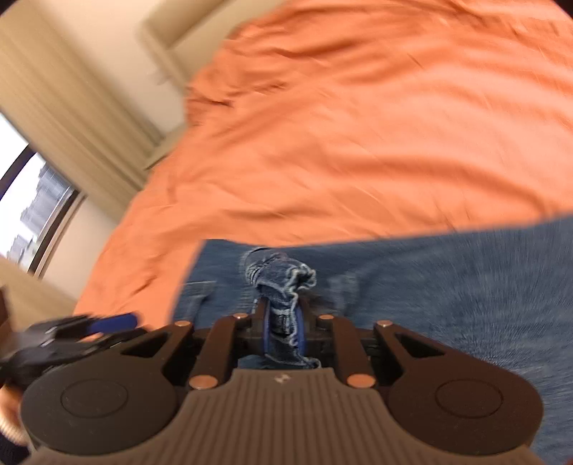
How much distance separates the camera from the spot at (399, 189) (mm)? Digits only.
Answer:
246
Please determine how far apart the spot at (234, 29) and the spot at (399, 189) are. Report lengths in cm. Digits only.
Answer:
100.2
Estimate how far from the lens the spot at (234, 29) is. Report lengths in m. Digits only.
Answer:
0.792
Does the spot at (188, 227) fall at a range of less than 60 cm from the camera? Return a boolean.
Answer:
True
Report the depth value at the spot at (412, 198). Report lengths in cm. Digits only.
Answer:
23.2
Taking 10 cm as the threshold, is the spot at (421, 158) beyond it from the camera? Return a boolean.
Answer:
True
